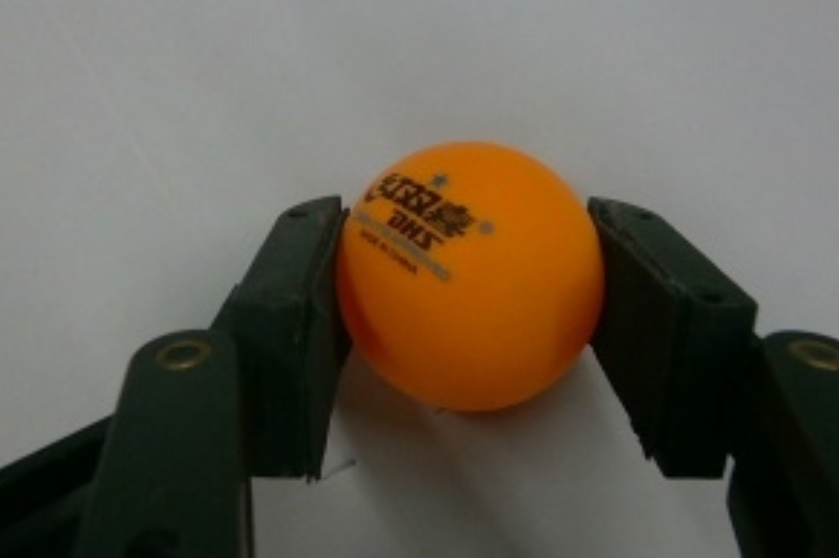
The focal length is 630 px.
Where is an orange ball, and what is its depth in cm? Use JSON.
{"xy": [470, 276], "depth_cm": 6.3}
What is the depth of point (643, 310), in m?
0.074
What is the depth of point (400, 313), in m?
0.066
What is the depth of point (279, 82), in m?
0.127
